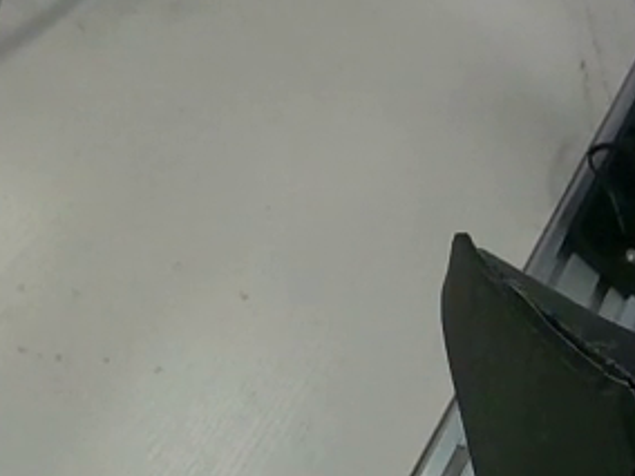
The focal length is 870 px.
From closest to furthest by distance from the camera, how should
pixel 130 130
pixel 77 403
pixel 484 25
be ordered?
1. pixel 77 403
2. pixel 130 130
3. pixel 484 25

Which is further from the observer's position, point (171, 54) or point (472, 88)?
point (472, 88)

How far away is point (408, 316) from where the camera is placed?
1.529 feet

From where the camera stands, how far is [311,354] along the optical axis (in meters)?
0.43

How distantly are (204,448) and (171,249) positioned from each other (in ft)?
0.30

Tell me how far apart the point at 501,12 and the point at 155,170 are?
11.64 inches

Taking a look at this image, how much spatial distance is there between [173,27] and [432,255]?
0.619 feet

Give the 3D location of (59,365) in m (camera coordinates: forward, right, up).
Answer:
(0.368, -0.110, -0.054)

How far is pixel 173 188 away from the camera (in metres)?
0.43

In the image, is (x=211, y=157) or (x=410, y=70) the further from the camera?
(x=410, y=70)

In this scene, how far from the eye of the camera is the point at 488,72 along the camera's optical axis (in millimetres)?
568

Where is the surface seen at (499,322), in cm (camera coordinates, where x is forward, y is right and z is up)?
(12.6, 2.5, -1.2)

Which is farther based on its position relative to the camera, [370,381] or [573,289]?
[573,289]

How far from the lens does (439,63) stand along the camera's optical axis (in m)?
0.55

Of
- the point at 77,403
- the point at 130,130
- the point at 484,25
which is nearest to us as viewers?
the point at 77,403

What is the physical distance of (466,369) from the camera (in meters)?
0.14

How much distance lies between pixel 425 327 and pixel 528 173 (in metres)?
0.14

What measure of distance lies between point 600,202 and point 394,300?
0.546 ft

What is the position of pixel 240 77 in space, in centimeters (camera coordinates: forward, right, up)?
(47.1, -4.3, 8.8)

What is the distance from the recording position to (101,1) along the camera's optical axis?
0.45m

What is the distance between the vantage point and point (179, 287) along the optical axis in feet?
1.34

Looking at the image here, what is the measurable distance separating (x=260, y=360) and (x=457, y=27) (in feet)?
0.90

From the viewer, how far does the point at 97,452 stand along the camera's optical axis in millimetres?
363
